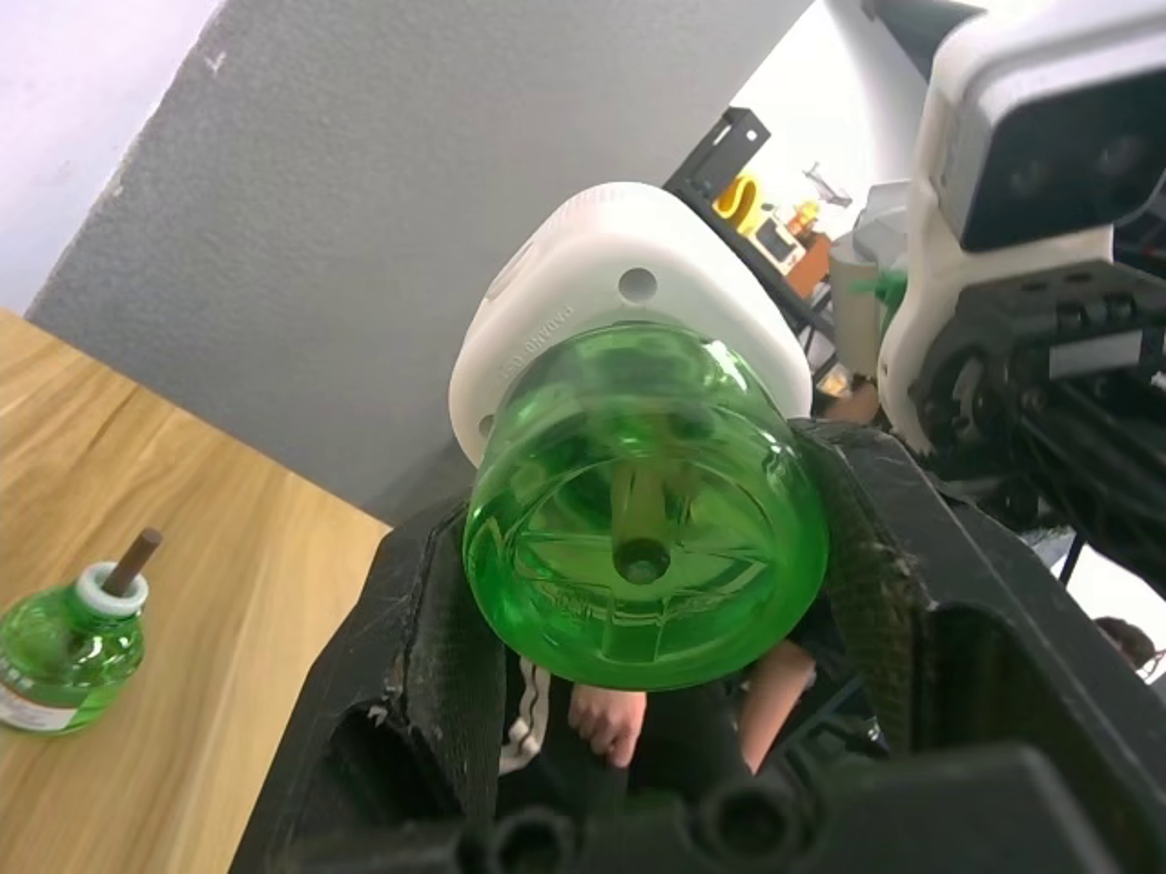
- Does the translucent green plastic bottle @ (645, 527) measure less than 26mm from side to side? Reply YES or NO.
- NO
